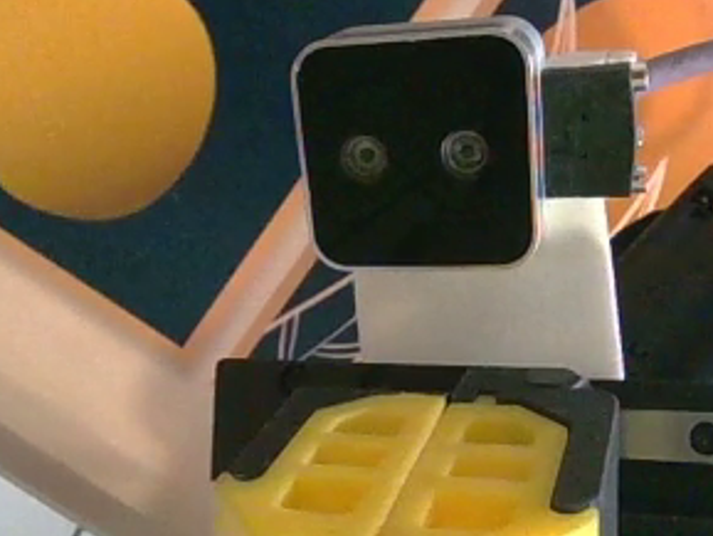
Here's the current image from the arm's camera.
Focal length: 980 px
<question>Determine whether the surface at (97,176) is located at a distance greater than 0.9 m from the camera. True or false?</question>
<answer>false</answer>
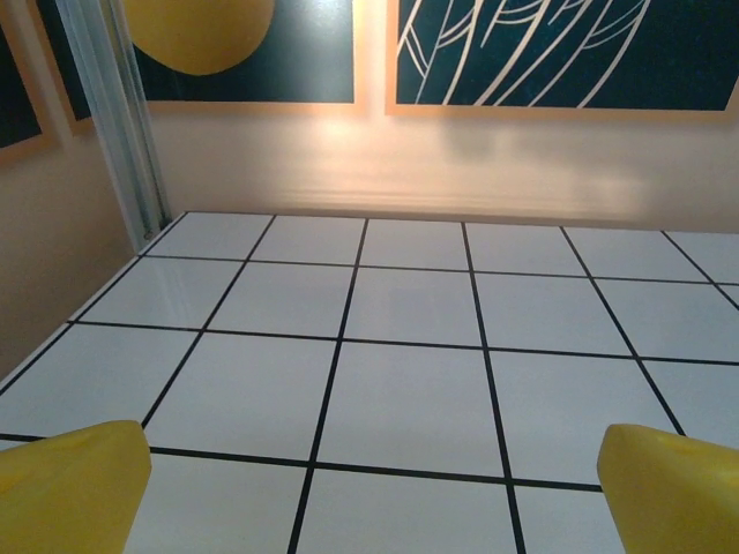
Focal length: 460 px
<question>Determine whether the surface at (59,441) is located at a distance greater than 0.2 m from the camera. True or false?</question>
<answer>false</answer>
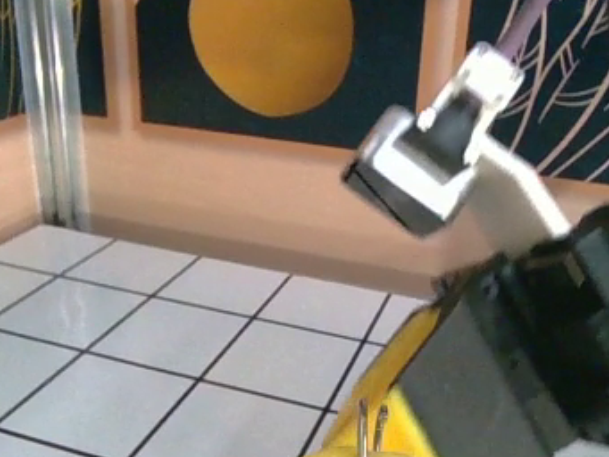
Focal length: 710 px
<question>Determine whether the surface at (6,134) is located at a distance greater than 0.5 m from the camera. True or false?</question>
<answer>true</answer>
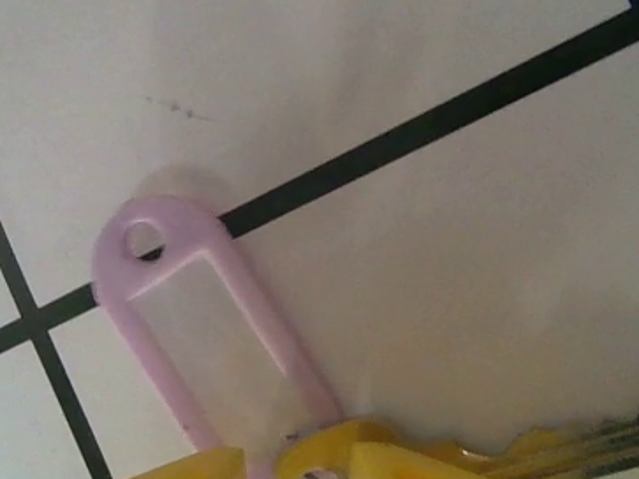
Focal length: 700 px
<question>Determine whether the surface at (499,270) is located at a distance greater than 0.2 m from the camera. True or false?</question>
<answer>false</answer>
